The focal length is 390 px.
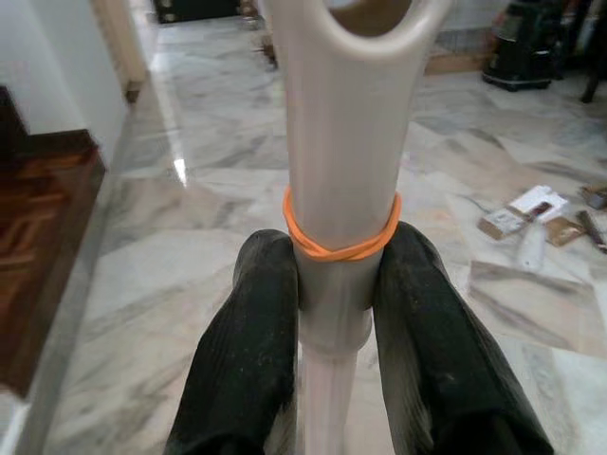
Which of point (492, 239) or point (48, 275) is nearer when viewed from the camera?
point (48, 275)

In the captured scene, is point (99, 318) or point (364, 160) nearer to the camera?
point (364, 160)

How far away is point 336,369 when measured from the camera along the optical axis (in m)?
0.116

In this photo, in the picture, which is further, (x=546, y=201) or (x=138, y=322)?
(x=546, y=201)

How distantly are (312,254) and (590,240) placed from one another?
1.384 m

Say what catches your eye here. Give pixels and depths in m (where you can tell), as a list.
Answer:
- orange rubber band (332, 254)
- pale plastic broom handle (341, 170): 0.063 m

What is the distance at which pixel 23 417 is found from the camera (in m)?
0.749

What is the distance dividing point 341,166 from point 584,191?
1.597m

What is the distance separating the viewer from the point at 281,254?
0.275 feet

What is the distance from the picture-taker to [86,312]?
3.367ft

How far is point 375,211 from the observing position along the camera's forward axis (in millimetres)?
69

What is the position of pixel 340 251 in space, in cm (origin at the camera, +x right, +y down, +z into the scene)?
(0.6, 0.5, 7.2)

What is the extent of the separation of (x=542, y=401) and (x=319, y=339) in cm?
93.4

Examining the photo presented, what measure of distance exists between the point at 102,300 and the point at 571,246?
4.440ft

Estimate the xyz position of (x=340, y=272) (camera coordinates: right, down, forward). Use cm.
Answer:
(0.7, 0.9, 7.8)

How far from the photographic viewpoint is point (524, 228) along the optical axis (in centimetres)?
118.5

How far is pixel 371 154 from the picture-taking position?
6.2 cm

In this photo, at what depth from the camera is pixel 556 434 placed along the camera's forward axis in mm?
768
